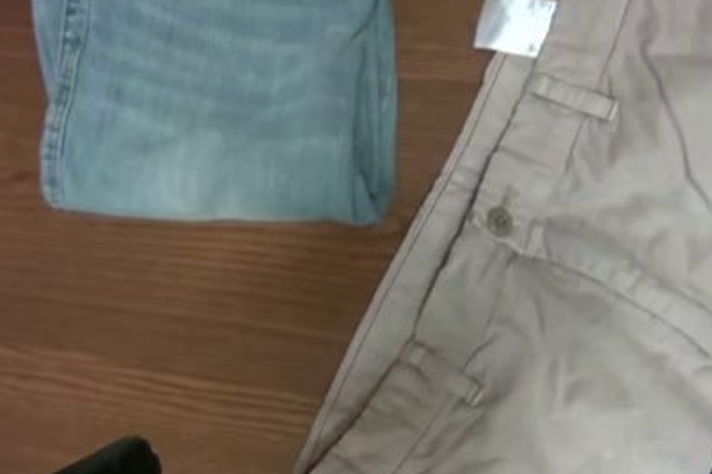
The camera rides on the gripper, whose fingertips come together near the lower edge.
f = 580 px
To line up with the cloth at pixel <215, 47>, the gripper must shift left.
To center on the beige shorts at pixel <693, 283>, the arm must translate right.
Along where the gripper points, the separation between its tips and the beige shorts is 24.1 cm.
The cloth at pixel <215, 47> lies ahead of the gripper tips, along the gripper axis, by 30.4 cm.
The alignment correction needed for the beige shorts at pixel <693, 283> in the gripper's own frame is 15.6 cm right and 9.1 cm down.
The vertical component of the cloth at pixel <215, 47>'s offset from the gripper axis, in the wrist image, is 3.9 cm up.
